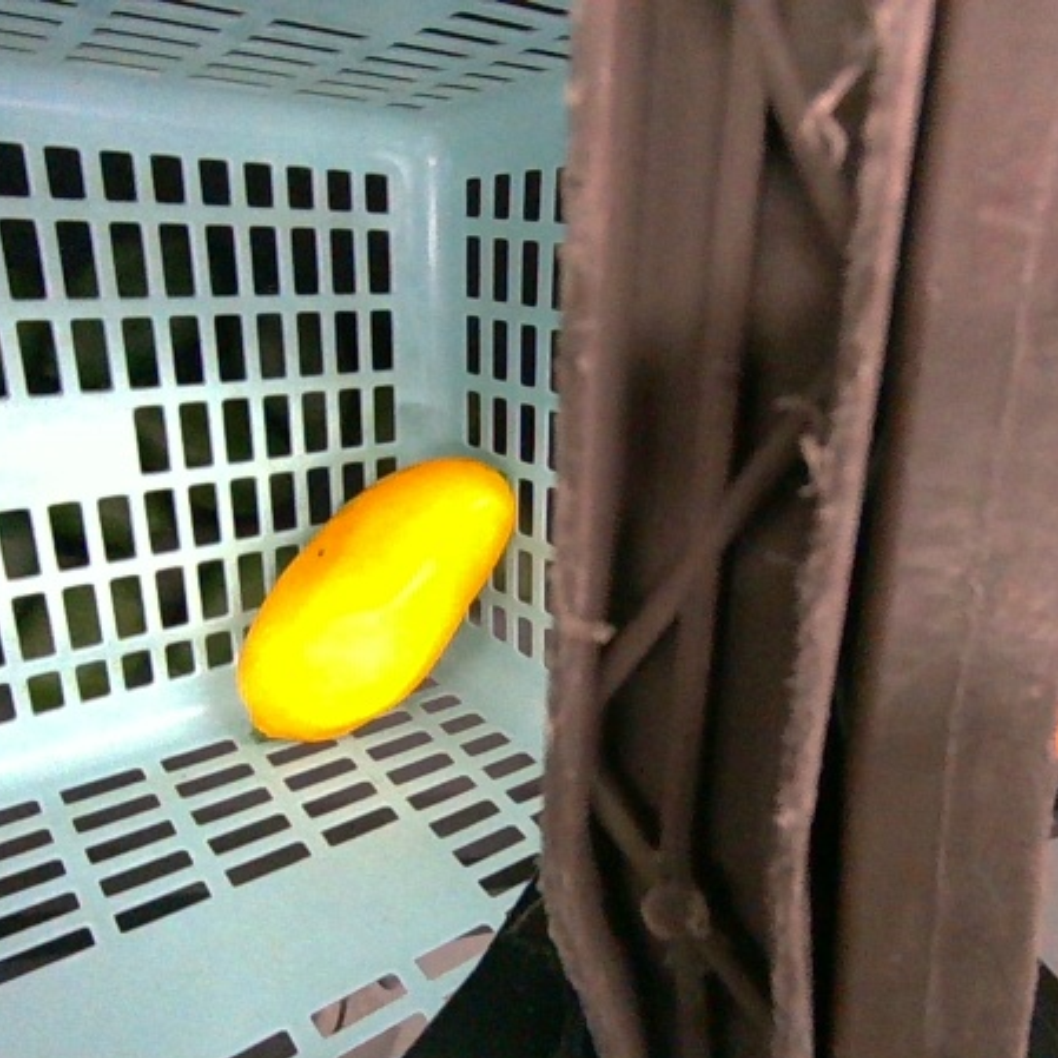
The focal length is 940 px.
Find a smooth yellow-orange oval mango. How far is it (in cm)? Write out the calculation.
Location: (378, 592)
Edge pixels: (278, 739), (465, 458)
Span in the image = √((465 - 278)² + (739 - 458)²) = 338 px
True span ≈ 10.8 cm
Distance from the camera = focal length · true span / span in the image = 940 · 10.8 / 338 = 30.0 cm
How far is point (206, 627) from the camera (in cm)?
31.1
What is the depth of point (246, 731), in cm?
31.7
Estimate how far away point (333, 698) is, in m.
0.292
